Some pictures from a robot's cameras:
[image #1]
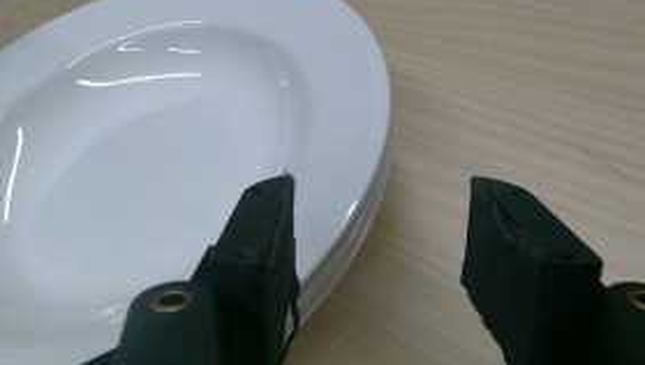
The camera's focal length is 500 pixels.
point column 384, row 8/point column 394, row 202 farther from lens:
point column 384, row 8
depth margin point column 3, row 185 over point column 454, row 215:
0.036 meters
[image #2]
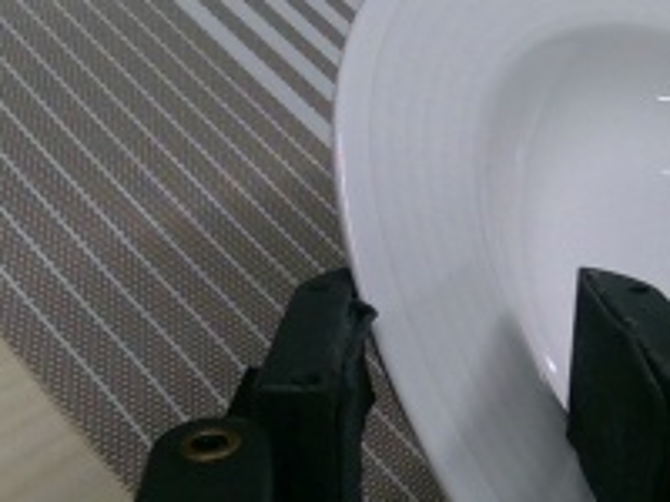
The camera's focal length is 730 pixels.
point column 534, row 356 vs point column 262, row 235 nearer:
point column 534, row 356
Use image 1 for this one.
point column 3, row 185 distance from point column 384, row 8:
0.212 meters
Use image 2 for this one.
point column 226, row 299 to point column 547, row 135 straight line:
0.131 meters
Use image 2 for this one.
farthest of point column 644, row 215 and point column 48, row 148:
point column 48, row 148
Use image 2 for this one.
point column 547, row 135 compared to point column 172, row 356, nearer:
point column 547, row 135
